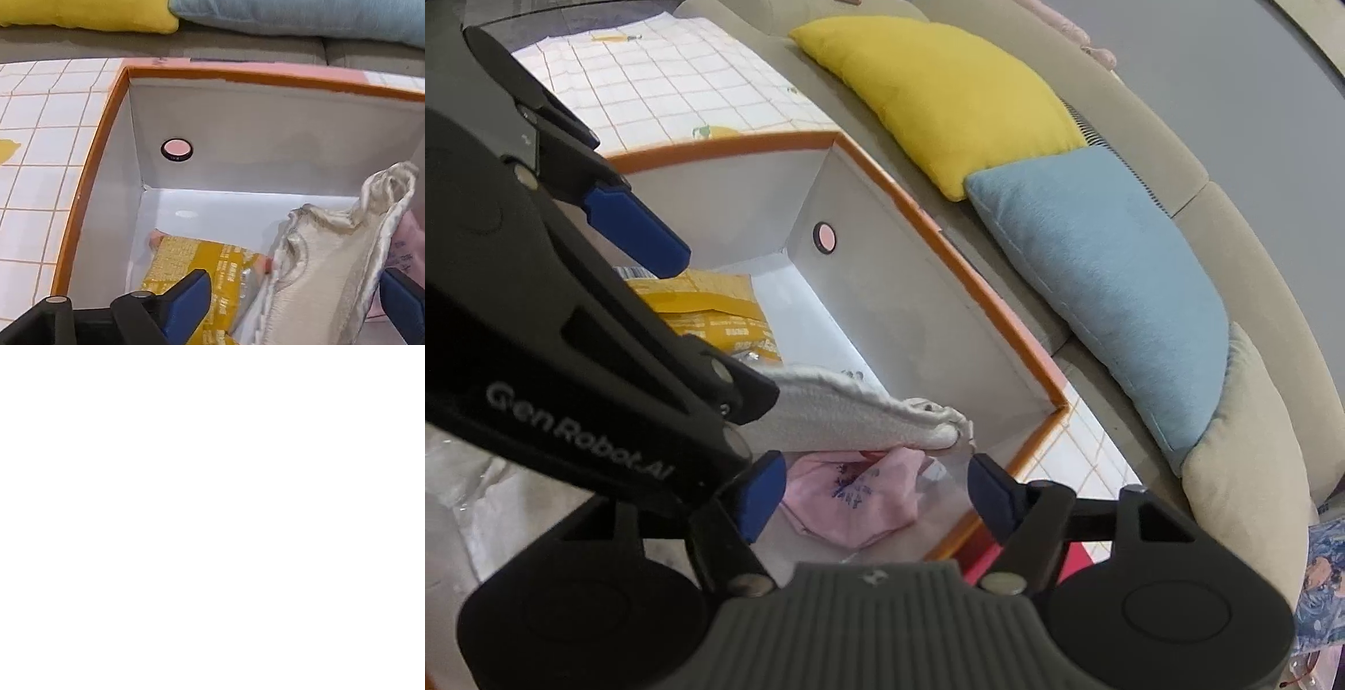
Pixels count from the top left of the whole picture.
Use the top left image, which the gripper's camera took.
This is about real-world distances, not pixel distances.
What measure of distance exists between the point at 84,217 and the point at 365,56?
463 millimetres

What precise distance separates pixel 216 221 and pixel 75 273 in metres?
0.150

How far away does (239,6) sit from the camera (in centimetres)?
44.0

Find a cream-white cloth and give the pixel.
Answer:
[331,279]

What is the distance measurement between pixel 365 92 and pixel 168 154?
0.466 feet

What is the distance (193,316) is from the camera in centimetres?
12.0

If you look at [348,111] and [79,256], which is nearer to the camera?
[79,256]

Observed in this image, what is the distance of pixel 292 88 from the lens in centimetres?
23.2

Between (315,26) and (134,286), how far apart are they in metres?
0.380

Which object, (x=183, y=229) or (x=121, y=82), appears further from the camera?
(x=183, y=229)

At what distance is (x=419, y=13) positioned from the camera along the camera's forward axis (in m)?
0.442

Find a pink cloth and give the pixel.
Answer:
(409, 247)

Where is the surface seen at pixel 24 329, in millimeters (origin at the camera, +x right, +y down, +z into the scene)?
(-48, 37, 82)

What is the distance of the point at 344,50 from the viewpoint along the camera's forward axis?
51.0 cm

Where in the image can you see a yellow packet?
(200, 269)

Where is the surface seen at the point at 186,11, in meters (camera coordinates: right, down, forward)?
(-0.038, -0.192, 0.444)

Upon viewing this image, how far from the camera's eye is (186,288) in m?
0.120

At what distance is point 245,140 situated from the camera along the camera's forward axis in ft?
0.875

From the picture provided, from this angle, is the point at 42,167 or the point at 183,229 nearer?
the point at 183,229

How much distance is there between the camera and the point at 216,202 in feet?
0.992
